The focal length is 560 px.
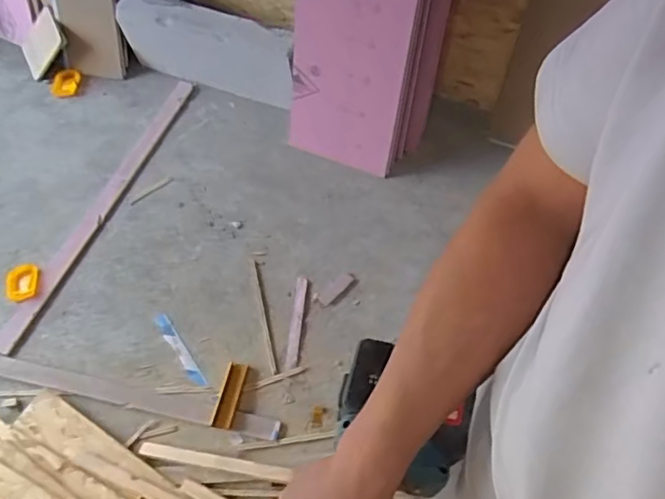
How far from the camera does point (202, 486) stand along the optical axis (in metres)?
1.27

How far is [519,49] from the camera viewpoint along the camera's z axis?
1476mm

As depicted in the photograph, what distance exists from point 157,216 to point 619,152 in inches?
60.99

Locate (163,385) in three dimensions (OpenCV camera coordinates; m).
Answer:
(-0.426, 0.342, 1.419)

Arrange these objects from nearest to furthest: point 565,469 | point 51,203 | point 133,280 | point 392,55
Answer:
1. point 565,469
2. point 392,55
3. point 133,280
4. point 51,203

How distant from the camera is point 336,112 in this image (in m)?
1.59

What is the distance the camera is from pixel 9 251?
1660mm

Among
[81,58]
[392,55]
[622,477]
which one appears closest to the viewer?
[622,477]

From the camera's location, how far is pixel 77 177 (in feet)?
5.72

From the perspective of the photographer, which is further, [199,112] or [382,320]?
[199,112]

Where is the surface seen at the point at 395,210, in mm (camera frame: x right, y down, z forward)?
(180, -110, 1591)

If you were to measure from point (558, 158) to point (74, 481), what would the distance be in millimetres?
1343

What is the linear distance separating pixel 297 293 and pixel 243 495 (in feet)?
1.65

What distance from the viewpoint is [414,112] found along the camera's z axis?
5.214 feet

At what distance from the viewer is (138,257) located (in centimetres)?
159.7

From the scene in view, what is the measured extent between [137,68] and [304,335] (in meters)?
1.14

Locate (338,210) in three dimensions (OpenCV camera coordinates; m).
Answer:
(0.019, -0.112, 1.621)

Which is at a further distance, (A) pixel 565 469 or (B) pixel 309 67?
(B) pixel 309 67

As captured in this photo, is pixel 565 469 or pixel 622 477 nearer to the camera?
pixel 622 477

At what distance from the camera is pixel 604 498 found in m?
0.25

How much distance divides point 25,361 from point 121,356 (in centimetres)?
23.5

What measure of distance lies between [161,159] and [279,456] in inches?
38.50

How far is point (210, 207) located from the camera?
167.2cm
